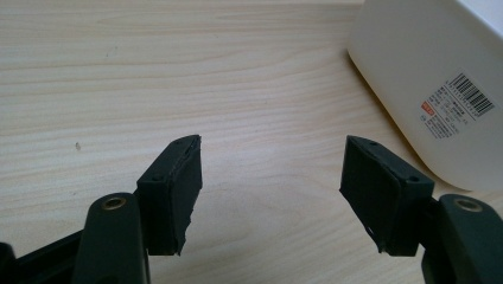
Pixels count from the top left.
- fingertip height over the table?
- 0.044m
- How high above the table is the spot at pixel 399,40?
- 0.051m
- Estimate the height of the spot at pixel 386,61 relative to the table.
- 0.034m
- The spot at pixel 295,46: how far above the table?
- 0.000m
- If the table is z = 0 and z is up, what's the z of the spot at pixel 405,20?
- 0.063m
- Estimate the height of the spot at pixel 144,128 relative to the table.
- 0.000m
